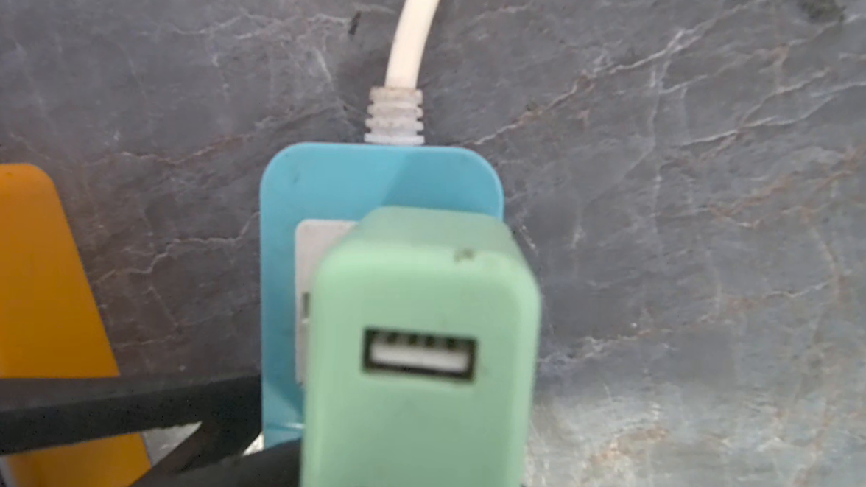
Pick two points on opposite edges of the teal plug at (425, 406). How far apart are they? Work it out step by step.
True size ≈ 2.5 cm
Opposite edges: (306, 396), (528, 415)
Size in pixels = √((528 − 306)² + (415 − 396)²) = 223 px
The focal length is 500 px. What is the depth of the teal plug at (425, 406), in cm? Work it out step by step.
Distance from the camera = focal length × true size ÷ size in pixels = 500 × 2.5 ÷ 223 = 5.6 cm
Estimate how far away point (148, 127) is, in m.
0.134
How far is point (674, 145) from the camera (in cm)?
12.1
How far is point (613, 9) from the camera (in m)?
0.119
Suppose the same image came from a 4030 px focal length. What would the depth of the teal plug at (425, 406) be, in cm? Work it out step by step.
Distance from the camera = focal length × true size ÷ size in pixels = 4030 × 2.5 ÷ 223 = 45.2 cm
